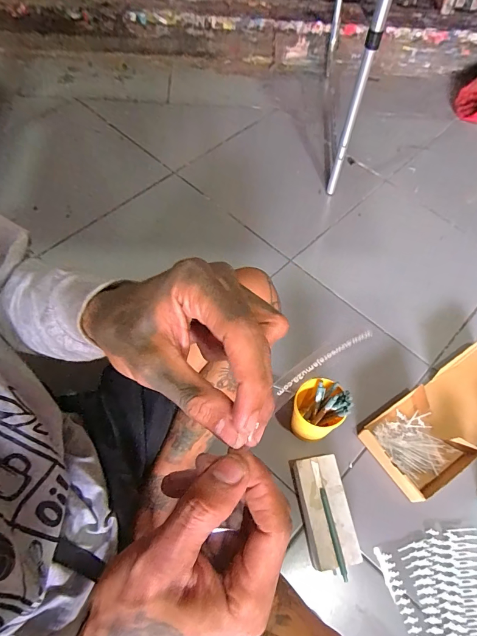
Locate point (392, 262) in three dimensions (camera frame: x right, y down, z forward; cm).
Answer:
(37.5, -11.9, 87.2)

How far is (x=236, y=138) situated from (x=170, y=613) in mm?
1177

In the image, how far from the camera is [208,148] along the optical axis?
3.645 ft

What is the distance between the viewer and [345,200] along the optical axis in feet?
3.265

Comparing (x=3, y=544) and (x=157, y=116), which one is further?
(x=157, y=116)

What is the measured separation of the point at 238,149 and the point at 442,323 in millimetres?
730

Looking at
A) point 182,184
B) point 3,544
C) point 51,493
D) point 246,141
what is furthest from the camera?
point 246,141

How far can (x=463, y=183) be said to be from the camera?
3.346ft

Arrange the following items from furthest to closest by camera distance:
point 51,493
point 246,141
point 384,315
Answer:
point 246,141
point 384,315
point 51,493

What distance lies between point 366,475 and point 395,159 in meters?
0.876

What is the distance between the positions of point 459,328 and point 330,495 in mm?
481

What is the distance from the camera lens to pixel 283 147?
1.121m

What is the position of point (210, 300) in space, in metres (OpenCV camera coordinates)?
(-0.013, -0.006, 0.187)

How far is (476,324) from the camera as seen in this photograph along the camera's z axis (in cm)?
76.4

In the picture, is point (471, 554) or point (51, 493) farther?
point (471, 554)

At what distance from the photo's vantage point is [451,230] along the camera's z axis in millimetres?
934

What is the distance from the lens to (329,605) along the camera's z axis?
481mm

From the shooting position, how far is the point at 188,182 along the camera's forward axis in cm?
102.6

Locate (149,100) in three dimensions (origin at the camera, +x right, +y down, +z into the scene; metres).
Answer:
(-0.234, -0.572, 1.177)

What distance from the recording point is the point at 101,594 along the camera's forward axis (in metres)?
0.157

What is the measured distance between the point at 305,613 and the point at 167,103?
125.5cm

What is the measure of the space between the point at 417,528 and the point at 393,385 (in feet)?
0.907

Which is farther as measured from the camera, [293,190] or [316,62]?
[316,62]
